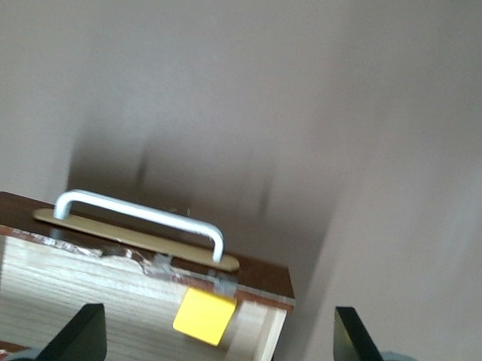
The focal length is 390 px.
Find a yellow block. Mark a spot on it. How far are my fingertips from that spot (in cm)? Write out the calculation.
Where the fingertips would meet: at (223, 316), depth ~ 16.4 cm
Yellow block: at (202, 318), depth ~ 38.0 cm
Forward = object depth - fingertip depth = 38.0 - 16.4 = 21.6 cm
Right of the fingertips ~ -3.4 cm
Down from the fingertips ~ 8.1 cm
Total distance = sqrt(forward**2 + right**2 + down**2) = sqrt(21.6**2 + (-3.4)**2 + 8.1**2) = 23.3 cm
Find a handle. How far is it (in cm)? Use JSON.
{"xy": [142, 212], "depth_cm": 37.8}
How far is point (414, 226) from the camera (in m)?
0.535
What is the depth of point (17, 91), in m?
0.503
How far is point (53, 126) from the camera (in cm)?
51.3
